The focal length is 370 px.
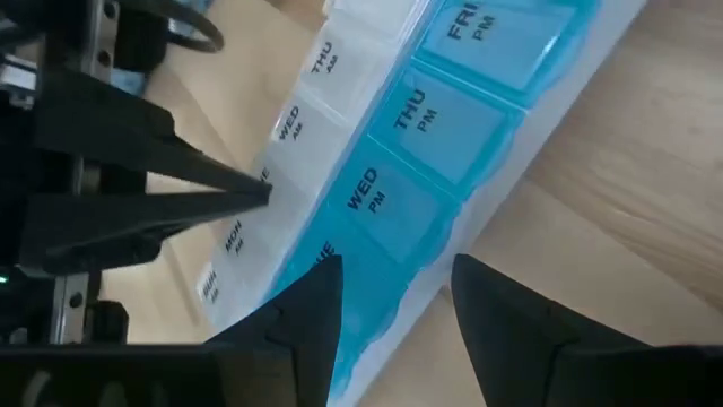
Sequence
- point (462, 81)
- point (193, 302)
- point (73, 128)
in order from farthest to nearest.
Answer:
point (193, 302) > point (73, 128) > point (462, 81)

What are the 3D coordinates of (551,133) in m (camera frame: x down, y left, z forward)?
(-0.021, -0.055, 0.106)

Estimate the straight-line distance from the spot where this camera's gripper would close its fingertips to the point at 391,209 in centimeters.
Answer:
1.9

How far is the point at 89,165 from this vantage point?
0.14 meters

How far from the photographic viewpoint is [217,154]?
0.23m

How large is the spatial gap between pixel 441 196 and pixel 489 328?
0.134ft

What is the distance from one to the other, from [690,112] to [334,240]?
0.334ft

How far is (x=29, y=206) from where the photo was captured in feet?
0.40

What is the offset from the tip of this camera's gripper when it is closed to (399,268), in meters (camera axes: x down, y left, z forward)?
(0.001, -0.001, 0.005)

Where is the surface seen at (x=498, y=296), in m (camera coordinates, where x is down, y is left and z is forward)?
(0.019, -0.029, 0.077)

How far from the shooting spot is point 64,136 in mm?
126

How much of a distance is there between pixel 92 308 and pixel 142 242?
0.04m

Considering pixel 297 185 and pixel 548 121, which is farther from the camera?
pixel 297 185

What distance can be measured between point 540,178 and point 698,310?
47 mm

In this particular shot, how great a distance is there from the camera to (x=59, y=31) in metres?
0.14

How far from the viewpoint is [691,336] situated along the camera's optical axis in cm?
8.2

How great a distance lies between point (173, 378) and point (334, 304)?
0.179 ft

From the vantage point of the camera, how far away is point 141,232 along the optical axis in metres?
0.15

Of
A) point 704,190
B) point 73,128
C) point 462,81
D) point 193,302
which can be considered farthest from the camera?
point 193,302

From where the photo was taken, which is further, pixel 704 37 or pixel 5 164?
pixel 5 164

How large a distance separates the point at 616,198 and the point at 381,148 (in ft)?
0.22

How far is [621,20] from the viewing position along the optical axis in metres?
0.10

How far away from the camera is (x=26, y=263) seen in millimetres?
122

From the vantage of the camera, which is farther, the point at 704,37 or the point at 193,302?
the point at 193,302

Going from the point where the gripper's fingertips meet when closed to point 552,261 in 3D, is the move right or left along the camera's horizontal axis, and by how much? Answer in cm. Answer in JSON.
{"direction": "right", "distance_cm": 4.2}

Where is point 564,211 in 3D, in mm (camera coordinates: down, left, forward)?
(2, -56, 102)

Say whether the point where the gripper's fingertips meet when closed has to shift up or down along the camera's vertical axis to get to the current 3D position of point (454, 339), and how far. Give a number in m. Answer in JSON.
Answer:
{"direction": "down", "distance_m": 0.024}
